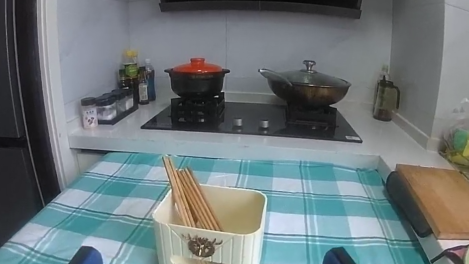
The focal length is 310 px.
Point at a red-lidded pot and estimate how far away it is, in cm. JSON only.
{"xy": [195, 79], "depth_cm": 108.4}
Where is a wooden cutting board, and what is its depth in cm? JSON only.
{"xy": [453, 207], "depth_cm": 49.7}
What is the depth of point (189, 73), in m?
1.076
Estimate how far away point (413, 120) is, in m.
0.984
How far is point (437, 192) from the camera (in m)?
0.560
